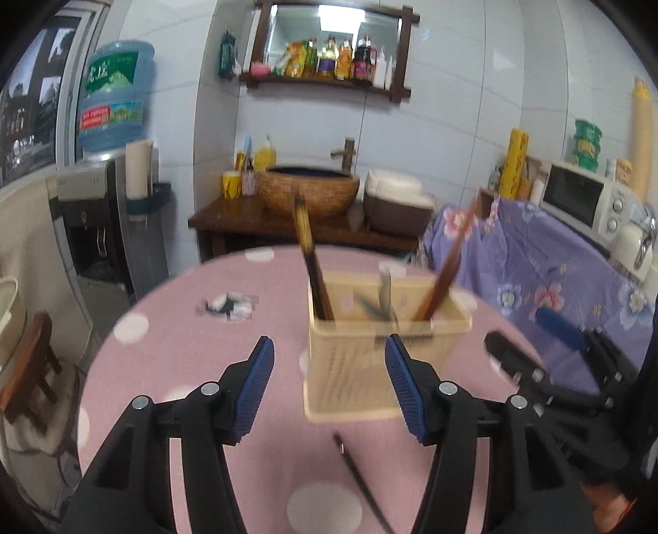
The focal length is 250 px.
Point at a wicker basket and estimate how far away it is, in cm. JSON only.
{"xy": [330, 197], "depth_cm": 78.2}
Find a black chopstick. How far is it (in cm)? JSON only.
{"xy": [350, 464], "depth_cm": 21.0}
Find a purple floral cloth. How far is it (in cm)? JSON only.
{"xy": [524, 262], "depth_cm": 78.4}
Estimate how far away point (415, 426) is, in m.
0.071
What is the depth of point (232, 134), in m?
0.963
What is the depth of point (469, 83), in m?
0.843
